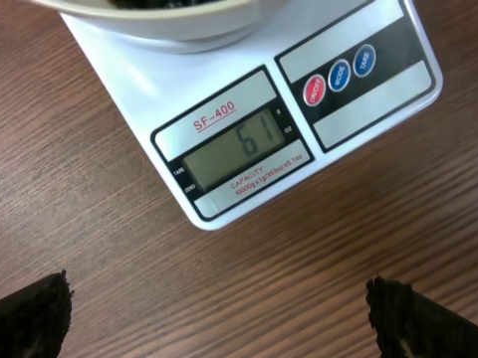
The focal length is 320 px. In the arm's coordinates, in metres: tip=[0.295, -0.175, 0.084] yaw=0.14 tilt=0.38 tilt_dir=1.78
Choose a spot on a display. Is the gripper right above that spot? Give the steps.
Display: at (250, 140)
Where the gripper would land: (231, 226)
Offset right in the picture ≈ 0.009 m
Offset up in the picture ≈ 0.048 m
Picture right, in the arm's axes = (cos(yaw), sin(yaw)) = (cos(0.14), sin(0.14)) = (0.990, 0.140)
Picture up, in the arm's axes = (-sin(yaw), cos(yaw)) = (-0.140, 0.990)
Move = offset right × picture right + offset up × picture up = 0.009 × (0.990, 0.140) + 0.048 × (-0.140, 0.990) = (0.002, 0.049) m
Goal = tip + move = (0.295, -0.175) + (0.002, 0.049) = (0.297, -0.126) m
Distance to move = √(0.002² + 0.049²) = 0.049 m
Lined up (within 0.02 m)? 0.049 ≥ 0.02, so no
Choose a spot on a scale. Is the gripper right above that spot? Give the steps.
Scale: at (248, 112)
Where the gripper would land: (231, 226)
Offset right in the picture ≈ 0.008 m
Offset up in the picture ≈ 0.063 m
Picture right, in the arm's axes = (cos(yaw), sin(yaw)) = (cos(0.14), sin(0.14)) = (0.990, 0.140)
Picture up, in the arm's axes = (-sin(yaw), cos(yaw)) = (-0.140, 0.990)
Move = offset right × picture right + offset up × picture up = 0.008 × (0.990, 0.140) + 0.063 × (-0.140, 0.990) = (-0.001, 0.063) m
Goal = tip + move = (0.295, -0.175) + (-0.001, 0.063) = (0.294, -0.112) m
Distance to move = √((-0.001)² + 0.063²) = 0.063 m
Lined up (within 0.02 m)? 0.063 ≥ 0.02, so no
